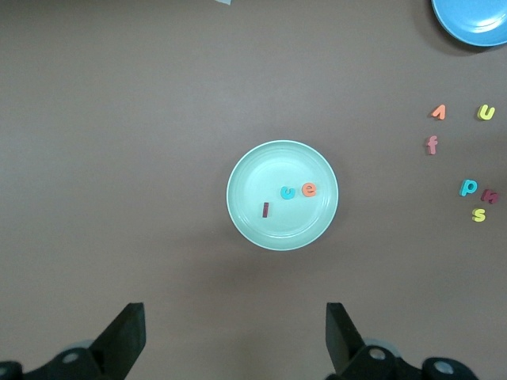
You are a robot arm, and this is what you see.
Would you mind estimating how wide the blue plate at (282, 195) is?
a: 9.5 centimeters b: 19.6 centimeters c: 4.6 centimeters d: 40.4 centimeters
b: 19.6 centimeters

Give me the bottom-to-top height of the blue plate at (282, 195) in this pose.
2.2 centimeters

